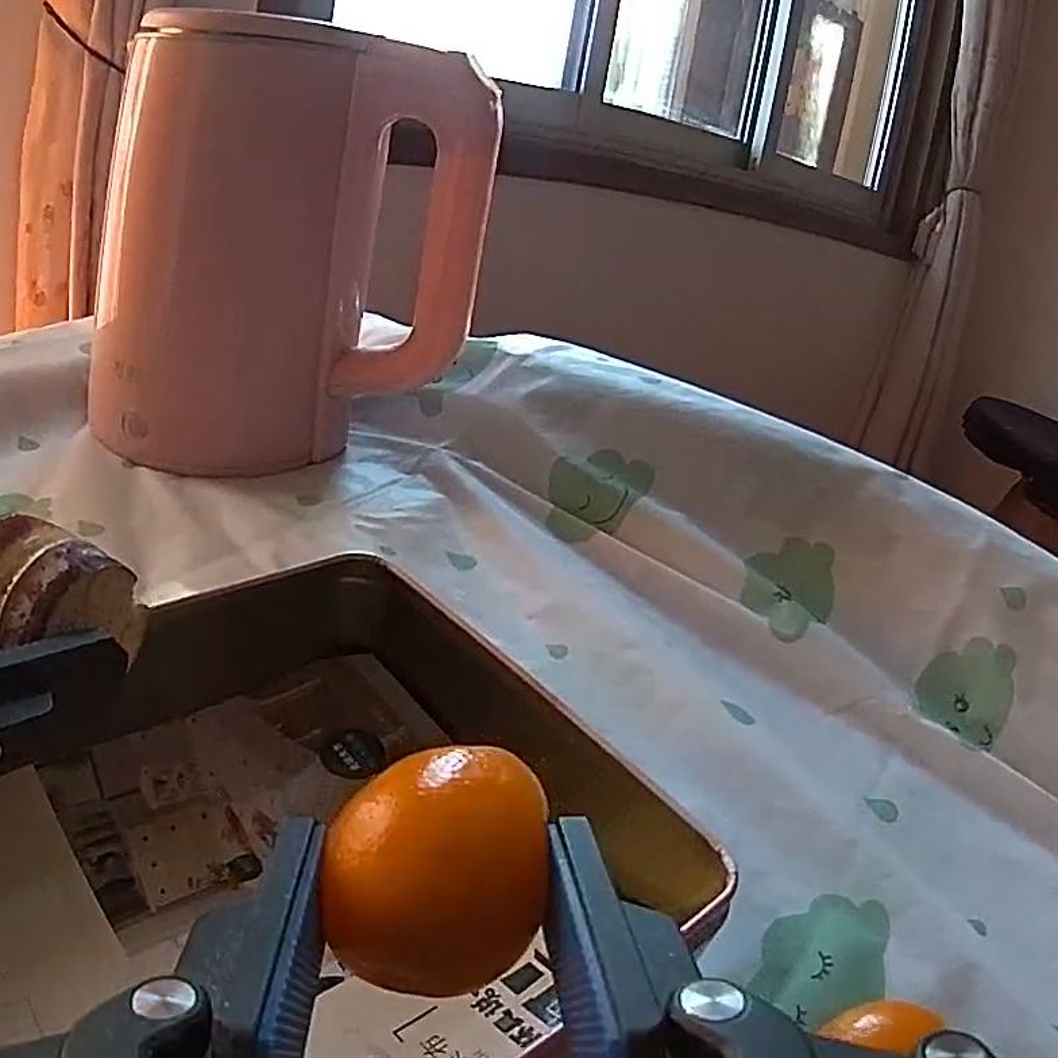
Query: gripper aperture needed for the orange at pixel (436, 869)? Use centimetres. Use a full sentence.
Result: A gripper closing on the orange at pixel (436, 869) needs an opening of about 3.1 centimetres.
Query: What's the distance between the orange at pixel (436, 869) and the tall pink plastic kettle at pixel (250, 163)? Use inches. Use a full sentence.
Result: The 3D distance between the orange at pixel (436, 869) and the tall pink plastic kettle at pixel (250, 163) comes to 12.1 inches.
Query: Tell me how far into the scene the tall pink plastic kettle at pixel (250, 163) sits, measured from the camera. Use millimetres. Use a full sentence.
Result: The camera is separated from the tall pink plastic kettle at pixel (250, 163) by 301 millimetres.
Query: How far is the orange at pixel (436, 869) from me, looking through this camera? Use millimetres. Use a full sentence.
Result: The camera sees the orange at pixel (436, 869) at a depth of 103 millimetres.
